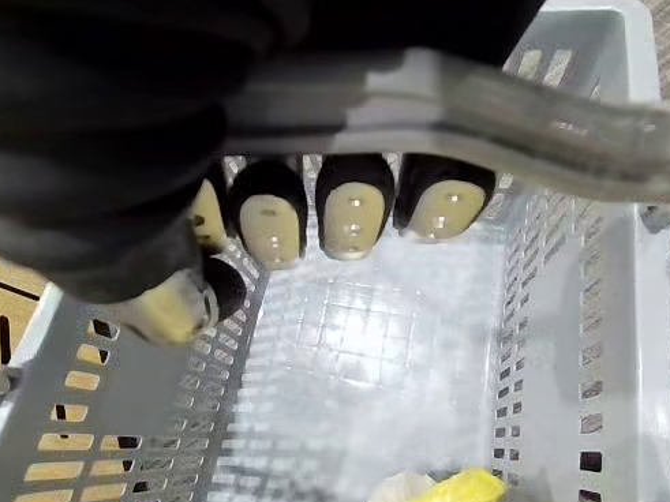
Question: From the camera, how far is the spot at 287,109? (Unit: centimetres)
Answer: roughly 6.3 cm

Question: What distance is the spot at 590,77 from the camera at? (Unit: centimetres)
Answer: roughly 23.1 cm

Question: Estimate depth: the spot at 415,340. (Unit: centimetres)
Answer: roughly 34.6 cm

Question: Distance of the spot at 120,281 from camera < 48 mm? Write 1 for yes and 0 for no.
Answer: 0

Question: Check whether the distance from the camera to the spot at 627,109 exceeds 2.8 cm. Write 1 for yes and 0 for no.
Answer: 1

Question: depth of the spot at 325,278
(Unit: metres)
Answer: roughly 0.353 m

